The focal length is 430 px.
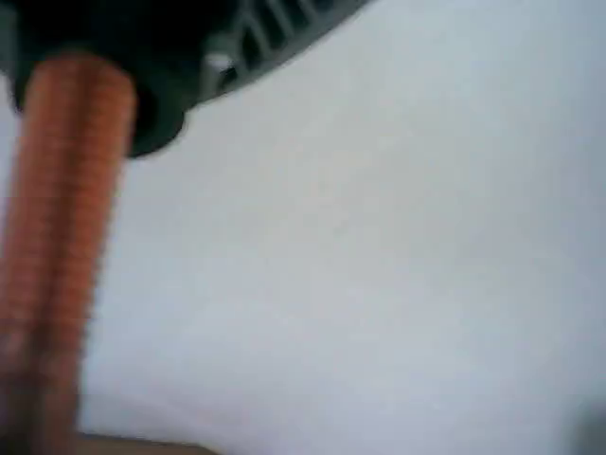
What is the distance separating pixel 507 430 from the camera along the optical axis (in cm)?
17.6

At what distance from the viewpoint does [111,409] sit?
0.224 metres

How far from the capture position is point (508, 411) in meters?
0.180

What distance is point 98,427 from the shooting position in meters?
0.218

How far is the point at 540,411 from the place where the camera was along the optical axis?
17.7cm

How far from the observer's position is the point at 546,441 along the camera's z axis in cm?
17.0

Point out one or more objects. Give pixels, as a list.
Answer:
- threaded shank [65, 217]

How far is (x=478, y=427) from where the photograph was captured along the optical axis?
179mm
